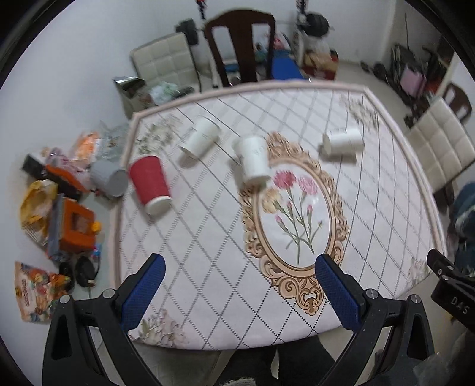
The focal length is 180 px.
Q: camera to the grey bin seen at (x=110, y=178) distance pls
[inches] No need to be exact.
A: About 14 inches
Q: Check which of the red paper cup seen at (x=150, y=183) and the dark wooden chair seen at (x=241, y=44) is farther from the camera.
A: The dark wooden chair
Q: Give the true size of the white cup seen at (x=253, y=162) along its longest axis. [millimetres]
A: About 104 millimetres
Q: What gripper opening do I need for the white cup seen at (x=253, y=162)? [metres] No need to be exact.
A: About 0.06 metres
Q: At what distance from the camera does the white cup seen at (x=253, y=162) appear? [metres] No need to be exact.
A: About 0.33 metres
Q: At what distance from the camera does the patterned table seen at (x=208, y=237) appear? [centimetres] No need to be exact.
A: About 35 centimetres
